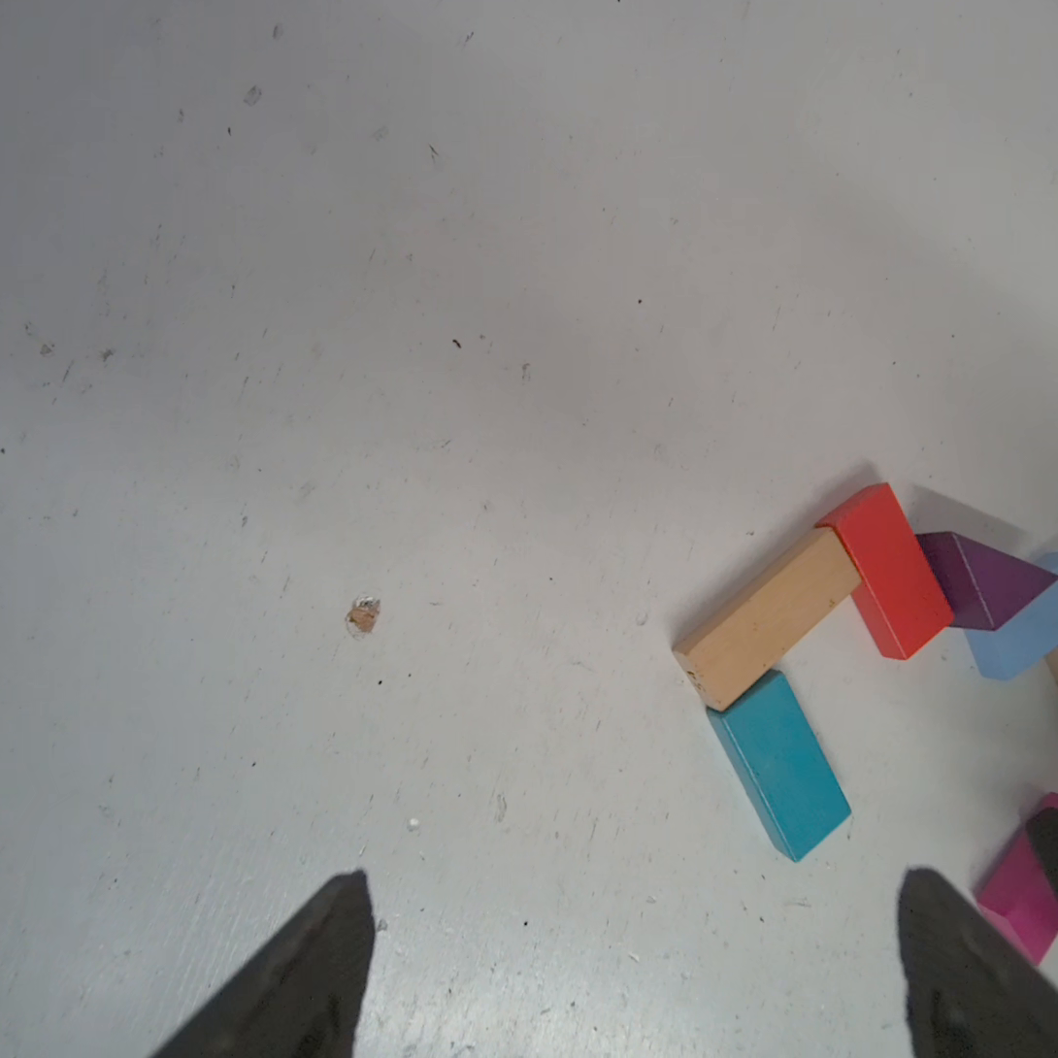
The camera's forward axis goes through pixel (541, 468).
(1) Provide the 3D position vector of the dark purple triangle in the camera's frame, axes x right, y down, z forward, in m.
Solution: (0.158, 0.029, 0.256)
